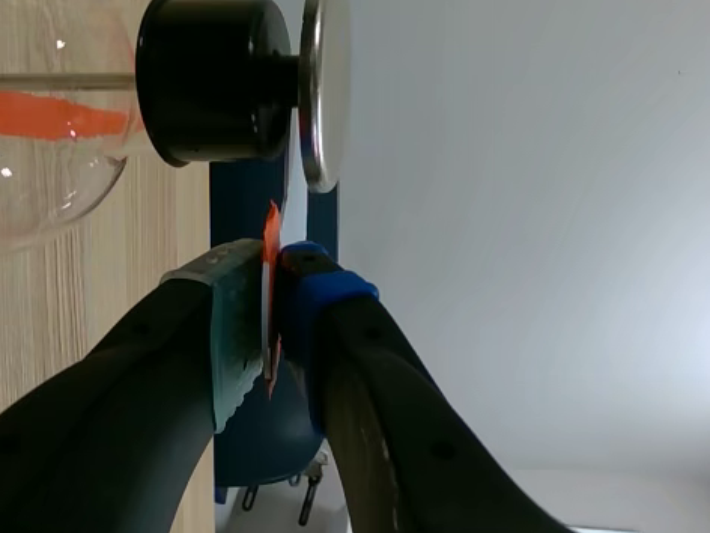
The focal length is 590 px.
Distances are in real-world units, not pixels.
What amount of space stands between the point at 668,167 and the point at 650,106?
0.11 meters

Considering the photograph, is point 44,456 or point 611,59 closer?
point 44,456

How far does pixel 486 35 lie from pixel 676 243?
478mm

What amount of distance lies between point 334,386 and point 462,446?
0.098 ft

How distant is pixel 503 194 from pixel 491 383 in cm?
41.5

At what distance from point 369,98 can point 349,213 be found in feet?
0.65

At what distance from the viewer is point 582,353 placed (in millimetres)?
1124

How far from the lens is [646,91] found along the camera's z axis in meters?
0.85

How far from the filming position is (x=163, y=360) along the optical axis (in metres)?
0.08

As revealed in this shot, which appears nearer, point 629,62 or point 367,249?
point 629,62

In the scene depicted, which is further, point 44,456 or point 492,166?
point 492,166

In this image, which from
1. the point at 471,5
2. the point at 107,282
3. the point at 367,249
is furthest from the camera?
the point at 367,249

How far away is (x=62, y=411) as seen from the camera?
0.07m

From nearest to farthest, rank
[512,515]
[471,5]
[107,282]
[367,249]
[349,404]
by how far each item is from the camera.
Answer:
[512,515] → [349,404] → [107,282] → [471,5] → [367,249]

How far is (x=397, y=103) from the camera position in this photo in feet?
2.87

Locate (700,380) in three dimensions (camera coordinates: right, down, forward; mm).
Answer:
(659, 217, 1148)

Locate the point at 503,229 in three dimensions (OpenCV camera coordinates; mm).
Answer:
(244, -61, 985)

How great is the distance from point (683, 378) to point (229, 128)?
1.24 metres

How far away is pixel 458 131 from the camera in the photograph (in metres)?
0.90

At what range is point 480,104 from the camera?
2.855 ft

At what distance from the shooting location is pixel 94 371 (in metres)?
0.07

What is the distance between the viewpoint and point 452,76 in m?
0.85

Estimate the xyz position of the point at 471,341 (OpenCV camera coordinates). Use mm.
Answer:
(218, 140, 1122)
